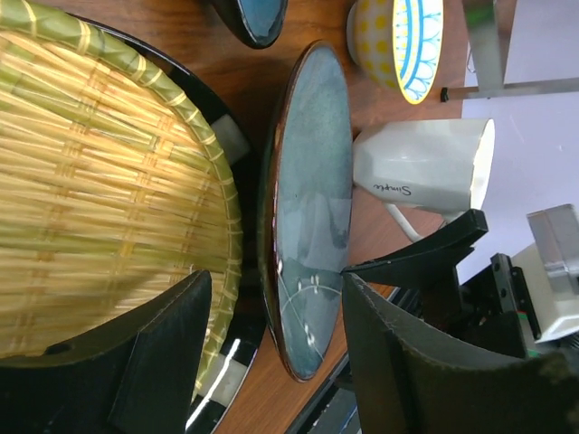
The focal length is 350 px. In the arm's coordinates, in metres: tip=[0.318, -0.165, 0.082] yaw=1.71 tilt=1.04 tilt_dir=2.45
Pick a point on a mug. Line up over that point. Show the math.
Mug: at (425, 165)
Going straight down, the gripper lands at: (273, 277)
Offset right in the picture ≈ 0.171 m
Offset up in the picture ≈ 0.040 m
Picture right, in the arm's axes = (cos(yaw), sin(yaw)) = (cos(1.71), sin(1.71)) = (-0.139, 0.990)
Picture up, in the arm's axes = (-sin(yaw), cos(yaw)) = (-0.990, -0.139)
Move = offset right × picture right + offset up × picture up = 0.171 × (-0.139, 0.990) + 0.040 × (-0.990, -0.139) = (-0.063, 0.164) m
Target = tip + move = (0.318, -0.165) + (-0.063, 0.164) = (0.255, -0.001) m
Length of the move = √((-0.063)² + 0.164²) = 0.176 m
Lined up before moving (within 0.02 m)? 0.176 ≥ 0.02, so no
